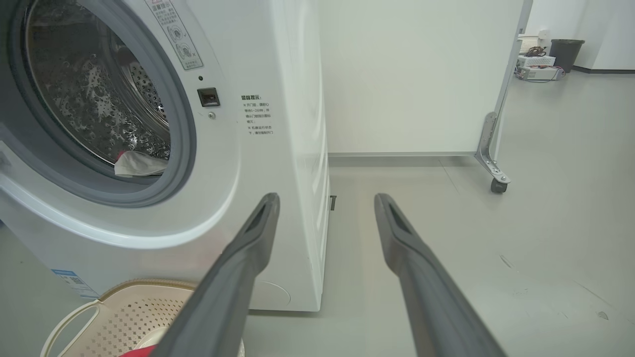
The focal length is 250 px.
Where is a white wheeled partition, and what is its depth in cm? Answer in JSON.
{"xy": [491, 168], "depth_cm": 81.0}
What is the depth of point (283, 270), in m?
0.399
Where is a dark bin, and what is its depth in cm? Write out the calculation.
Position in the image: (565, 52)
Endpoints: (563, 69), (567, 39)
Apparent span = √((567 - 563)² + (69 - 39)²) = 30 px
True span ≈ 24.5 cm
Depth = focal length × true span / apparent span = 250 × 24.5 / 30 = 204.2 cm
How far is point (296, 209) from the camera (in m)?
0.325
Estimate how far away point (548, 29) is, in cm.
207.6
